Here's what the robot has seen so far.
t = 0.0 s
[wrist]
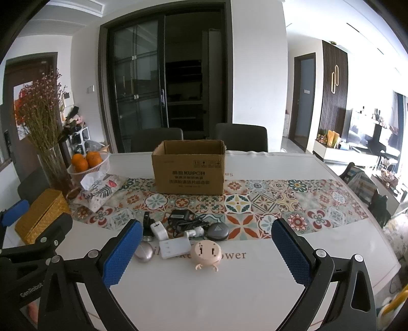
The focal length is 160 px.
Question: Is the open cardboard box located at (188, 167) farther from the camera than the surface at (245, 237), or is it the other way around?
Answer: open cardboard box located at (188, 167)

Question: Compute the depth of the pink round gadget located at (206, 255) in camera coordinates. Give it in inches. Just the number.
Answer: 12.2

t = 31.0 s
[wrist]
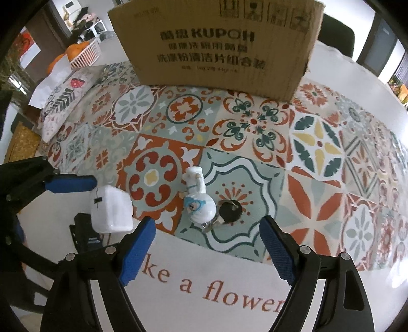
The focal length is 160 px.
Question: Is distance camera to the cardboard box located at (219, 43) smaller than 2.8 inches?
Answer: No.

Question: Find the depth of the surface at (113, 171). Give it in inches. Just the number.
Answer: 7.0

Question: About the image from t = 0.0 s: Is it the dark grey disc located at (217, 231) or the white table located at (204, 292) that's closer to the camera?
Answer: white table

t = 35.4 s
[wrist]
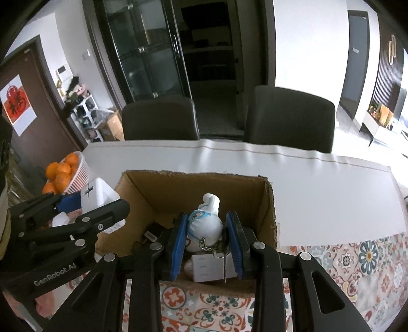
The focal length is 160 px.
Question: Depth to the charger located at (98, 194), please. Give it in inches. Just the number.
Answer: 4.6

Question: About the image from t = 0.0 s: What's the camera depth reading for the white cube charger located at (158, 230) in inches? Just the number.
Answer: 14.0

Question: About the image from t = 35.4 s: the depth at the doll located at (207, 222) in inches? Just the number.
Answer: 4.1

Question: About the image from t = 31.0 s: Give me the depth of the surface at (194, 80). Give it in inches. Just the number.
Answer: 7.4

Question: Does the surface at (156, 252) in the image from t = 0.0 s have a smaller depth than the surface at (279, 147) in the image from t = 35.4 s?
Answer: Yes.

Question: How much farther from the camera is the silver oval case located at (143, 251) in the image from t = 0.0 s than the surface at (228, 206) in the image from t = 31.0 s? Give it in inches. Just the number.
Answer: 6.6

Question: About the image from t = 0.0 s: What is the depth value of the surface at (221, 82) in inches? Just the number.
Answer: 61.2

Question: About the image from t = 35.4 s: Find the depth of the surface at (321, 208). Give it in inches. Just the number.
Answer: 11.7

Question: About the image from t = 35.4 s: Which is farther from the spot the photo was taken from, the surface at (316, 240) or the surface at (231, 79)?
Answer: surface at (231, 79)

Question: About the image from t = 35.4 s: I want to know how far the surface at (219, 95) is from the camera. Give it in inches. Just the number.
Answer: 89.1

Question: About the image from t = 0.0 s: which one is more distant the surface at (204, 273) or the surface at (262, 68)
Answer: surface at (262, 68)

